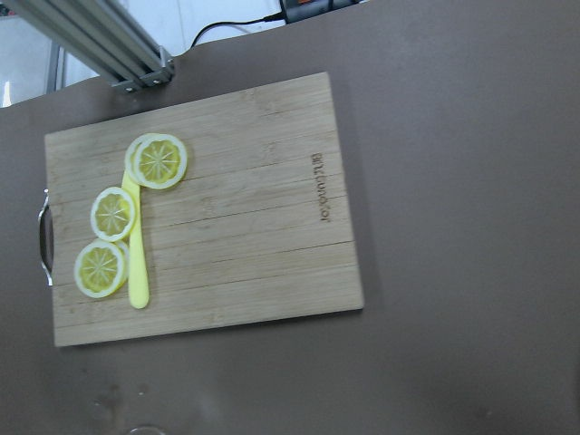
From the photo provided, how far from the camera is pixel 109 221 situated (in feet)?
1.467

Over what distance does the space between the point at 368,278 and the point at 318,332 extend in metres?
0.072

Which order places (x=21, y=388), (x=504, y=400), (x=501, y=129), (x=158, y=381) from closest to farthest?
(x=504, y=400) → (x=501, y=129) → (x=158, y=381) → (x=21, y=388)

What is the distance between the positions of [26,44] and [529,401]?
0.770 meters

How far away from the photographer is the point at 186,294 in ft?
1.410

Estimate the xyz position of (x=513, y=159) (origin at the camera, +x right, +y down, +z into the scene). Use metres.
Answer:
(0.211, -0.054, 0.398)

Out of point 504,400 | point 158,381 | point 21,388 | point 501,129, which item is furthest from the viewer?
point 21,388

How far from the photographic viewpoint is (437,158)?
41.2 cm

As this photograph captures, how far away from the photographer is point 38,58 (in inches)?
23.80

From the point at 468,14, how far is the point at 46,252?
0.526 m

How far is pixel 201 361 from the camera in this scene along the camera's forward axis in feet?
1.419

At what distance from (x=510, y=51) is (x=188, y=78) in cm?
33.8

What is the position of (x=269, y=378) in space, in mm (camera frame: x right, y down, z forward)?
(-21, 161, 417)

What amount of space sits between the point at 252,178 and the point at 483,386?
294 mm

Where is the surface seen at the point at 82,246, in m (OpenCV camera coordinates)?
(-0.229, 0.034, 0.458)

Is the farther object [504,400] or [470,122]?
[470,122]

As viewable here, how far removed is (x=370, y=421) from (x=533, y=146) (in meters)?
0.303

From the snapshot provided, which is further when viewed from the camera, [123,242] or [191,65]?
[191,65]

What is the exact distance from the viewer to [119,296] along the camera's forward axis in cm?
44.2

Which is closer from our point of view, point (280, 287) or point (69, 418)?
point (280, 287)

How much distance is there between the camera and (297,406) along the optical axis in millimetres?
408

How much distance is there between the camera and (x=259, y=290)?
41.6 cm

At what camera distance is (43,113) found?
0.508 m
